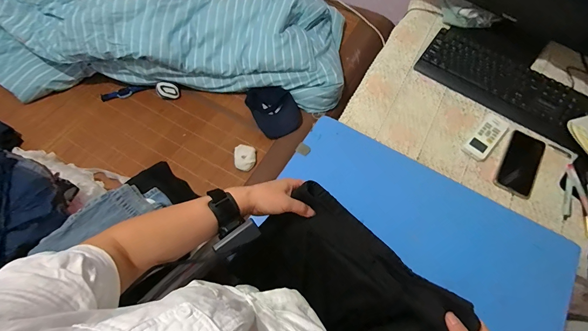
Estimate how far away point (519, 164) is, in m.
0.696
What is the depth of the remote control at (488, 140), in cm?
72.6
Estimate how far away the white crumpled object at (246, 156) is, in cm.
106.9
